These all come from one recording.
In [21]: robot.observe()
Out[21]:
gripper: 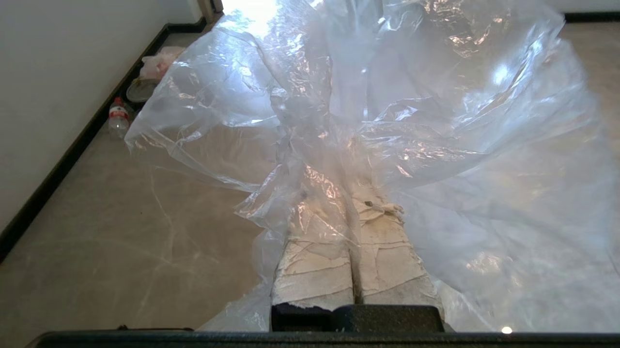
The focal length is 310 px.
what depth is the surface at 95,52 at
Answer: Approximately 1.172 metres
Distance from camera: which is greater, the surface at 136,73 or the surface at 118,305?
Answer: The surface at 136,73
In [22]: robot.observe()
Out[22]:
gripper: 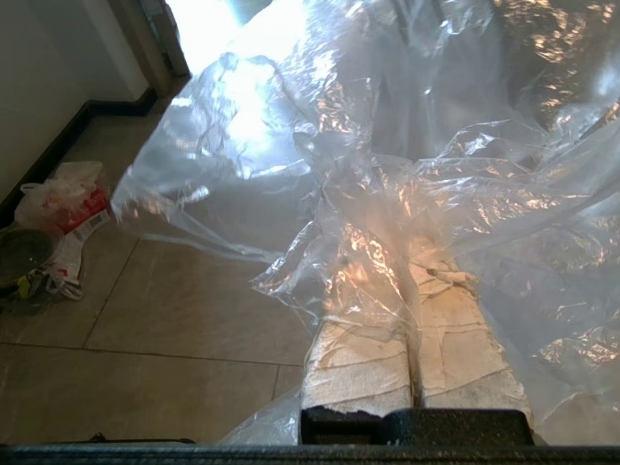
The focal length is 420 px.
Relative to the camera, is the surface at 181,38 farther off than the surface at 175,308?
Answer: Yes
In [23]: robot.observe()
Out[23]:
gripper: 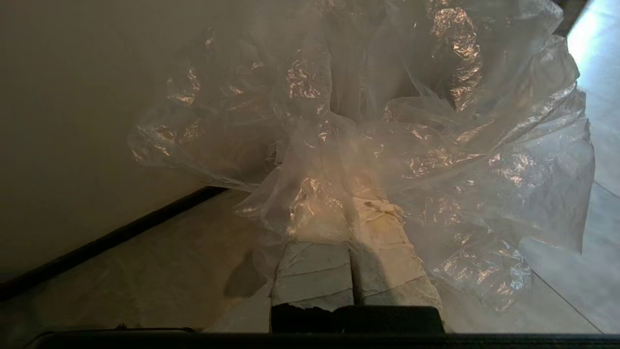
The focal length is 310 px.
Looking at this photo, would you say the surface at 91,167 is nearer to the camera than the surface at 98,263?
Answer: Yes
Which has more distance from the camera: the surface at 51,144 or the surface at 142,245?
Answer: The surface at 142,245
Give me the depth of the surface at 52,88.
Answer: Approximately 0.524 metres
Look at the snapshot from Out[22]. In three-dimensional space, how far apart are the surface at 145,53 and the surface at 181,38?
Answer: Approximately 0.144 metres
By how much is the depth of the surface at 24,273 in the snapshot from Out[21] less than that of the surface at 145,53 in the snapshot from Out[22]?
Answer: 0.527 metres
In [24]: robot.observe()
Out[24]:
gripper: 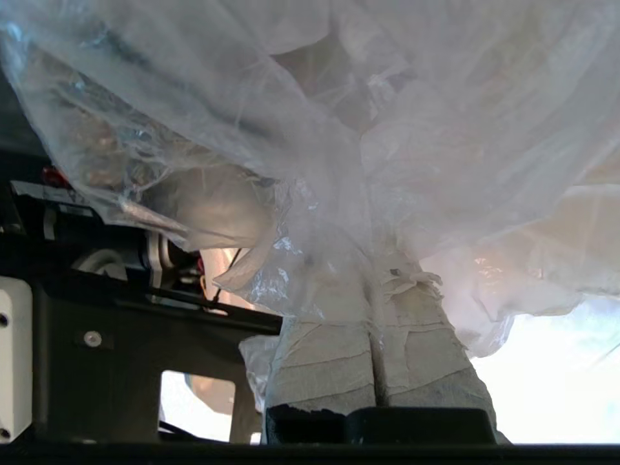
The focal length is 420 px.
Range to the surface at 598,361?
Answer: Approximately 0.817 metres
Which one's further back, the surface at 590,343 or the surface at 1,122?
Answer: The surface at 590,343
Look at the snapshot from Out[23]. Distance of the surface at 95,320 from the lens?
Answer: Approximately 0.736 metres
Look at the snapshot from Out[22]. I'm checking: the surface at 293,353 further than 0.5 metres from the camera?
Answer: Yes
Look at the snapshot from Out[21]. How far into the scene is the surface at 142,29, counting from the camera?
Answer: Approximately 1.445 metres
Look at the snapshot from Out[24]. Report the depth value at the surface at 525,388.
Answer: Approximately 0.861 metres
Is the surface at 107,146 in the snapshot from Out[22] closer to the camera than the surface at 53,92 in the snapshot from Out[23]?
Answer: No
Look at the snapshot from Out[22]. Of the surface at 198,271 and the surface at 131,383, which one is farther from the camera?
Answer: The surface at 198,271
